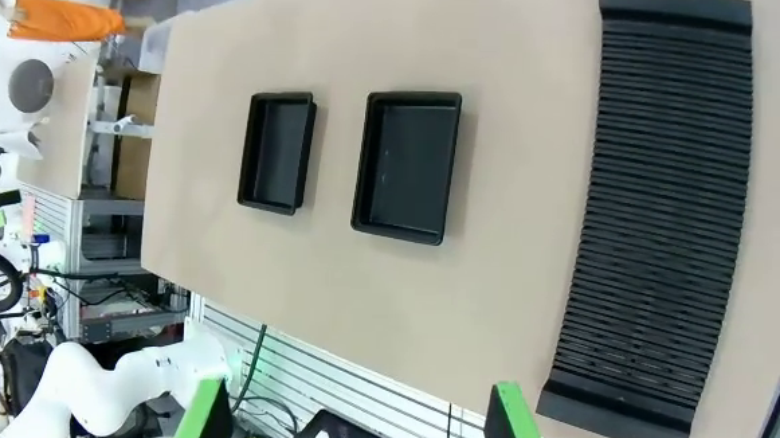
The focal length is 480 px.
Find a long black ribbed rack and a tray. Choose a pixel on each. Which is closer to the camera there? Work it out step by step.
Long black ribbed rack: at (670, 159), depth ≈ 41.1 cm
Tray: at (411, 125), depth ≈ 62.3 cm
Depths: 41.1 < 62.3
Answer: long black ribbed rack
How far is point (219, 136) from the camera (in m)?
0.874
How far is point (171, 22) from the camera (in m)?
2.325
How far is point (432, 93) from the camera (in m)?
0.570
